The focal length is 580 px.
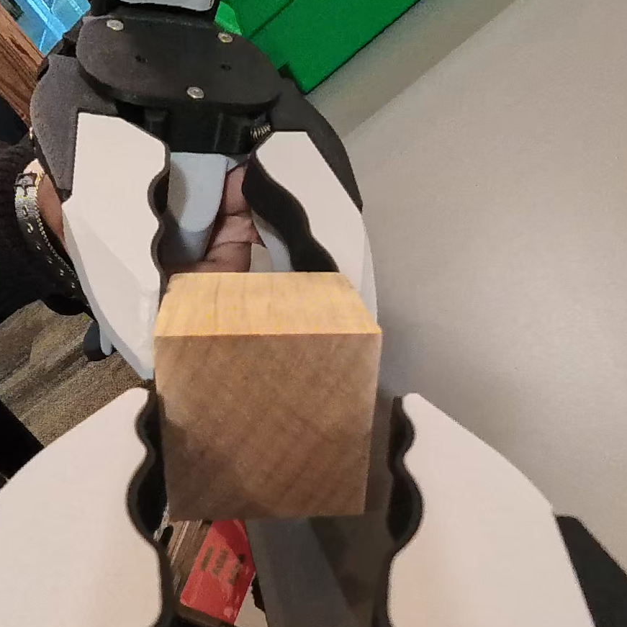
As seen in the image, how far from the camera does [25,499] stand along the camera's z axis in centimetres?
8.6

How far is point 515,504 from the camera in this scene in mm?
93

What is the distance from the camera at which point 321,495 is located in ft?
0.444

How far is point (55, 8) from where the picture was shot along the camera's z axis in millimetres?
5215

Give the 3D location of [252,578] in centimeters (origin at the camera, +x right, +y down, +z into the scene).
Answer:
(-3.3, 14.4, 28.9)

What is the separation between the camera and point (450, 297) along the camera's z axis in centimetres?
22.8

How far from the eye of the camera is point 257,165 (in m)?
0.207

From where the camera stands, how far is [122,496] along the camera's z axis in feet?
0.289

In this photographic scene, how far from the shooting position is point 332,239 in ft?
0.635

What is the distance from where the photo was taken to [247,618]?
278 millimetres
